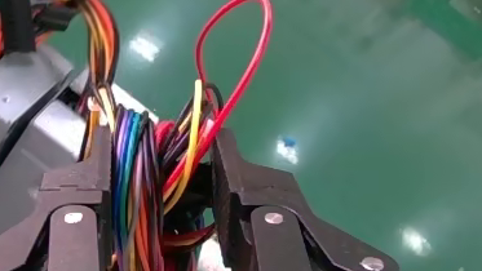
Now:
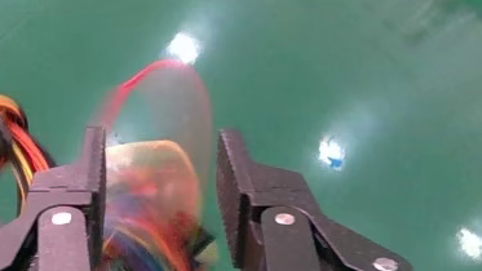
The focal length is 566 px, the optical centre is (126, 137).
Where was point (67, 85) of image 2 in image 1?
hidden
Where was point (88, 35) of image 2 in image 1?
hidden
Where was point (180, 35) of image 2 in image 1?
[151, 24]
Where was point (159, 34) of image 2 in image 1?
[132, 22]
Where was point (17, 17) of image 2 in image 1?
out of view
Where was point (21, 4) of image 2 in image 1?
out of view
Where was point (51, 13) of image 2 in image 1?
out of view
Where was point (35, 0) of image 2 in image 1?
out of view
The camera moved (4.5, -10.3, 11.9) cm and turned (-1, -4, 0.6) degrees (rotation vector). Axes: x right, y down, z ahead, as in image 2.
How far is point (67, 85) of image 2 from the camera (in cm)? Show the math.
Same point in image 1: hidden, so can't triangulate
Depth by eye ≈ 156.1 cm
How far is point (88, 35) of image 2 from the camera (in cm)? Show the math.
Same point in image 1: hidden, so can't triangulate
Depth by eye ≈ 172.5 cm
